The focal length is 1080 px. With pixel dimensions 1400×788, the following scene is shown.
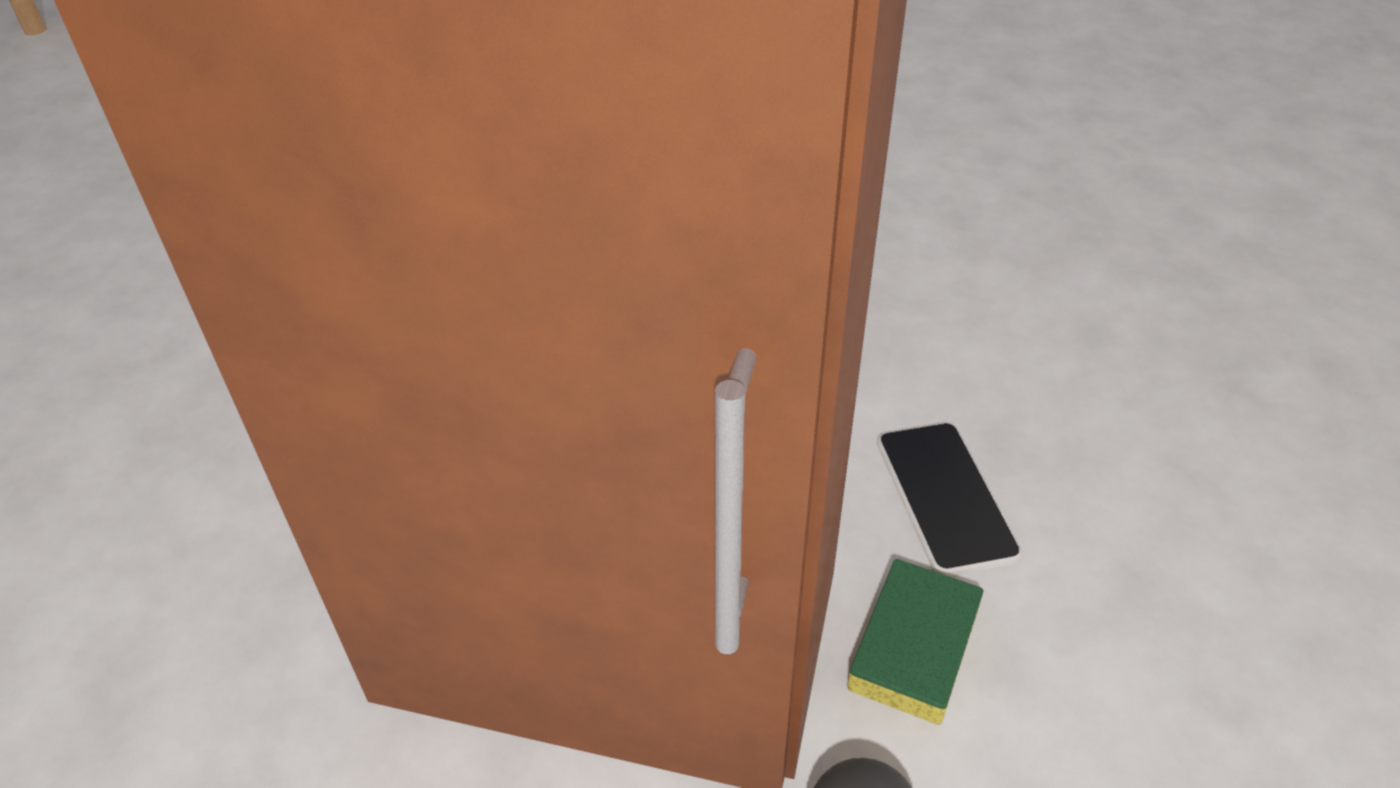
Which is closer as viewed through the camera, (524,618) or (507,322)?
(507,322)

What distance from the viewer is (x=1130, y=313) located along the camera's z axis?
1005 millimetres

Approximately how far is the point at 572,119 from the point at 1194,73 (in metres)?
1.201

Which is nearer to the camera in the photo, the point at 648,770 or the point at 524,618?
the point at 524,618

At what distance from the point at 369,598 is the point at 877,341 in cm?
52.9

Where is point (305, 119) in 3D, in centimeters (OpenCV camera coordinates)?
(-14.4, -10.0, 39.2)

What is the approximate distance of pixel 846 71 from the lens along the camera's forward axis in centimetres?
32.8

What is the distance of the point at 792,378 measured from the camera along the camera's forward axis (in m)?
0.423

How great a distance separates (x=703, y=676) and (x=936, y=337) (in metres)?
0.490

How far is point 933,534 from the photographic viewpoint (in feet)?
2.669

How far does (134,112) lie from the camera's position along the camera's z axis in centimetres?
41.0

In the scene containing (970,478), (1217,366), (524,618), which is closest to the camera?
(524,618)

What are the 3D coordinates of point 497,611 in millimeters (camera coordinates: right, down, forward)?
(-113, 122, 601)

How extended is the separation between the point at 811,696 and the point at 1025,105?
835 mm

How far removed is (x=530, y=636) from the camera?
61.1cm

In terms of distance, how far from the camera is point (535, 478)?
1.666 ft

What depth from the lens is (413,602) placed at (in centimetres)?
61.7

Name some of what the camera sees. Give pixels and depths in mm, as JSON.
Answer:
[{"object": "phone", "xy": [948, 500], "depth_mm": 837}]
